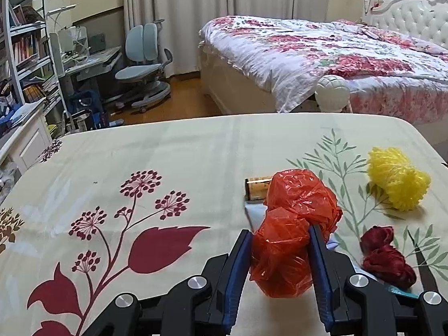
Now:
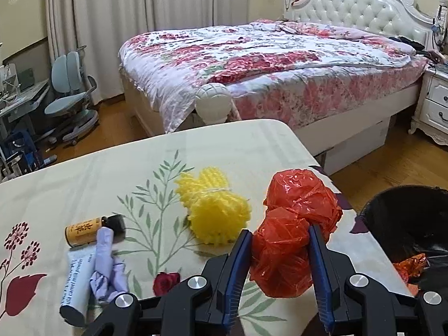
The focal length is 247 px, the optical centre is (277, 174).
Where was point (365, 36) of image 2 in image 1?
[444, 52]
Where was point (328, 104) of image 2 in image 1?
[416, 113]
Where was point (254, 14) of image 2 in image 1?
[333, 13]
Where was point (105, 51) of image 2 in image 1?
[183, 28]
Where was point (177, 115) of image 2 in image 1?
[293, 98]
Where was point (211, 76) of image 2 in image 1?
[328, 69]
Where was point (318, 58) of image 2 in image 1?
[412, 69]
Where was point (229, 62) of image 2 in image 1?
[339, 58]
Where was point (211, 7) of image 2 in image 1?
[292, 0]
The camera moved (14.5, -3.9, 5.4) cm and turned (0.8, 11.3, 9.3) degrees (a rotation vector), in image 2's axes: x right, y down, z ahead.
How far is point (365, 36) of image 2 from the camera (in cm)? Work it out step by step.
In image 1: (444, 52)
Lens distortion: too large to triangulate
Depth by eye ≈ 151.5 cm
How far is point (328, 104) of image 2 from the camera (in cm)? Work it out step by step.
In image 1: (416, 113)
Lens distortion: too large to triangulate
Depth by eye ≈ 91.2 cm
